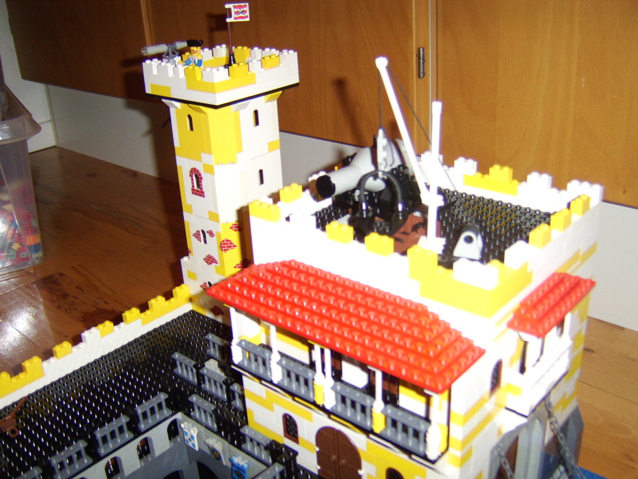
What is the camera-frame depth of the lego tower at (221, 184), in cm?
60.2
